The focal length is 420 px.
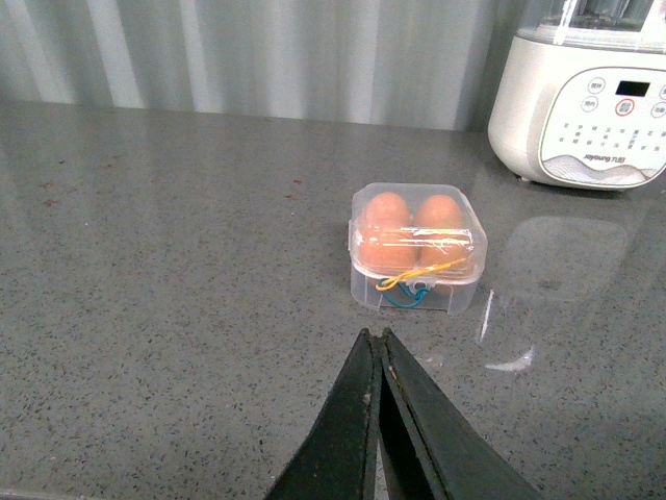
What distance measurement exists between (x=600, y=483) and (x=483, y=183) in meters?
0.398

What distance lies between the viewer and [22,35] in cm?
72.4

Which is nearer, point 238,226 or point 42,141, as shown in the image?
point 238,226

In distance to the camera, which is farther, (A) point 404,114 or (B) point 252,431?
(A) point 404,114

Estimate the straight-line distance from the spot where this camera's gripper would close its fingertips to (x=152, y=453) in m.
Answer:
0.173

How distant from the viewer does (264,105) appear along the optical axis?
2.502ft

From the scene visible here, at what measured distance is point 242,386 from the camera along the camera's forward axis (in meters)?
0.252

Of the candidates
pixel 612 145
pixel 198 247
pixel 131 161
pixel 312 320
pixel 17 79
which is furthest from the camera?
pixel 17 79

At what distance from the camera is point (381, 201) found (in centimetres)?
34.1

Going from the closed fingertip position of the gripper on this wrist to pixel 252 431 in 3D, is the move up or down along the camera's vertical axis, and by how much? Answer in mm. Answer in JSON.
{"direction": "down", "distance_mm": 75}

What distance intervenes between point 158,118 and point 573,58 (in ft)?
2.092

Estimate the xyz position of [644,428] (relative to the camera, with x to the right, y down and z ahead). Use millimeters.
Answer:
(184, 101, 242)

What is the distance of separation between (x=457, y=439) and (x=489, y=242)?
381 mm

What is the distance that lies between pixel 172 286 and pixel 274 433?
0.521ft

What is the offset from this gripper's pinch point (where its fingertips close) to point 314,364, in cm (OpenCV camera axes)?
(-2.0, 4.9, 16.9)

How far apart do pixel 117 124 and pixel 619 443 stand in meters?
0.767

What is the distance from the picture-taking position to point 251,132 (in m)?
0.684

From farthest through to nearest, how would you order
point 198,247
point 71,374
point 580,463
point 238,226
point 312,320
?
point 238,226 > point 198,247 > point 312,320 > point 71,374 > point 580,463

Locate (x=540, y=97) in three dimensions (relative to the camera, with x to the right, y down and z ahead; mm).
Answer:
(244, -186, 483)

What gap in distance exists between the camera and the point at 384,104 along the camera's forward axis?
744 millimetres

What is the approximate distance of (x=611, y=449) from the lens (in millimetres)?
230

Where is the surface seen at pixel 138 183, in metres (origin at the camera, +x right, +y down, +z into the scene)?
(-0.231, -0.087, 0.494)

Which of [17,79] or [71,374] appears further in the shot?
[17,79]

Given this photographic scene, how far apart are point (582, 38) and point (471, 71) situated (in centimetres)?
26.1

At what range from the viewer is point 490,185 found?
0.538m

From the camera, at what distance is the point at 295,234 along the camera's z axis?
0.408m

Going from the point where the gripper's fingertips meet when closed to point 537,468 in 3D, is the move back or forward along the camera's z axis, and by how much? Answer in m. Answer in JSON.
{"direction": "forward", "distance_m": 0.117}
